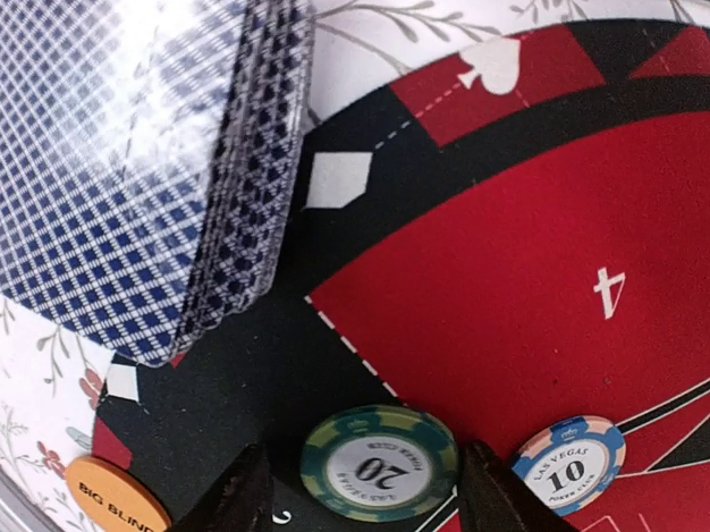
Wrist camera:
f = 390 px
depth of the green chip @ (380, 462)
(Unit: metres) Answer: 0.087 metres
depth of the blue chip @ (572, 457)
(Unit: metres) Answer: 0.088 metres
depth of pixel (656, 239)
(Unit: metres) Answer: 0.075 metres
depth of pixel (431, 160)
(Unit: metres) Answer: 0.076 metres
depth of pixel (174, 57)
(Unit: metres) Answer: 0.046 metres
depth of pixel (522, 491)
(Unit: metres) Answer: 0.064 metres
